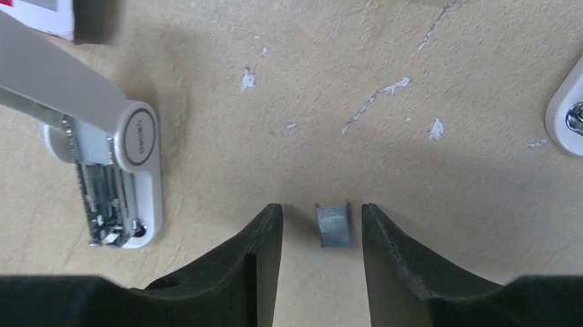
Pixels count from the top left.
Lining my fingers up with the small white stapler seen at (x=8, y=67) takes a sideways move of 6.9 cm left.
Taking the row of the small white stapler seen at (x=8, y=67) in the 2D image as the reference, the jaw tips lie below it.
